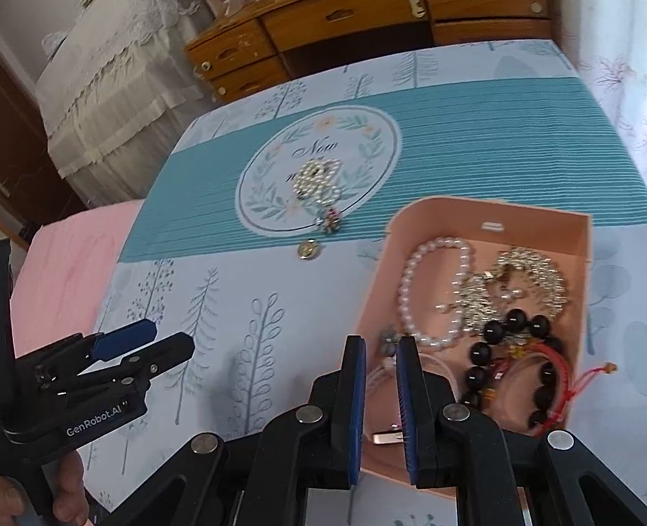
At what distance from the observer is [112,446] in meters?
0.30

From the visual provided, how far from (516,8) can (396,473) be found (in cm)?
101.2

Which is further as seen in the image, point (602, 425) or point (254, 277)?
point (254, 277)

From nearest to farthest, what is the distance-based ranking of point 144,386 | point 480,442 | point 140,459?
point 480,442, point 144,386, point 140,459

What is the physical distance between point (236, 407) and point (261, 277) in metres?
0.12

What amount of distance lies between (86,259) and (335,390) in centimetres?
106.2

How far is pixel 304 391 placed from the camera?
0.24 m

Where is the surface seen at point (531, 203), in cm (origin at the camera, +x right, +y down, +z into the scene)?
(16.8, -5.0, 23.6)

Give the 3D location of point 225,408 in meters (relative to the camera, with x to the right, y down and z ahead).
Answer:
(-0.086, 0.121, 0.261)

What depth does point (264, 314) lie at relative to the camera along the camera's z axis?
0.958 ft

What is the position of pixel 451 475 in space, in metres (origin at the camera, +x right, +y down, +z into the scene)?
(0.026, 0.046, 0.059)

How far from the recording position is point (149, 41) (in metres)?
1.01

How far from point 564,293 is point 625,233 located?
0.09m

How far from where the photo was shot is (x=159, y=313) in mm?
359

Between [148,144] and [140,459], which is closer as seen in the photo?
[140,459]

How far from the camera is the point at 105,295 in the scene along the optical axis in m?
0.44

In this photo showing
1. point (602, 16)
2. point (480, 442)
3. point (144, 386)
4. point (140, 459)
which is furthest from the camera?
point (602, 16)

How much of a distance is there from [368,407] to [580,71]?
29.05 inches

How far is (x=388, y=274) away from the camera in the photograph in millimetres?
221

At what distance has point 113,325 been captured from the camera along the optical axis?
1.293 ft

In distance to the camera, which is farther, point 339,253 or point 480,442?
point 339,253

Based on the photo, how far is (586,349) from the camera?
0.17 metres

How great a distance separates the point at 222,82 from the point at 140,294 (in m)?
1.02
